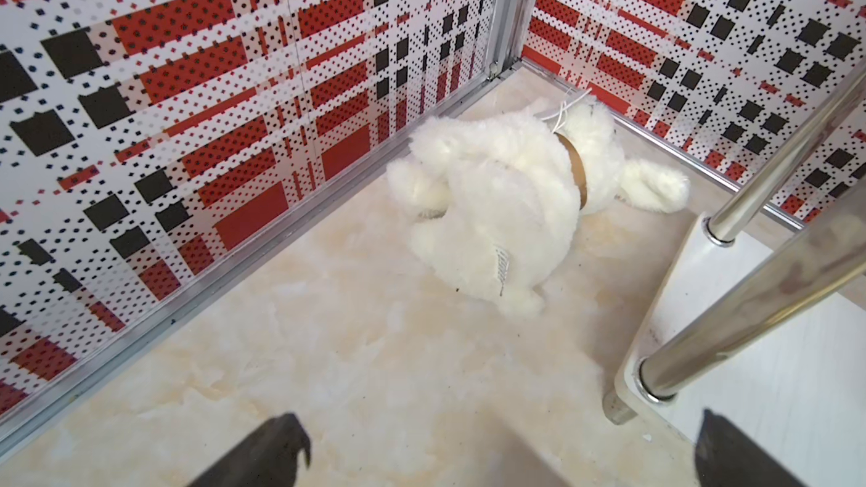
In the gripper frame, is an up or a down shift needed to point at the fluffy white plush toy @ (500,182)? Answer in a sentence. Shift down.
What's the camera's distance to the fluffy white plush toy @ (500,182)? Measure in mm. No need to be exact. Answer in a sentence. I'd say 294 mm.
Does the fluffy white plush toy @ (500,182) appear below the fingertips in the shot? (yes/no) No.
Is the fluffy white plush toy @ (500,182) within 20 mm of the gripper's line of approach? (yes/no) no
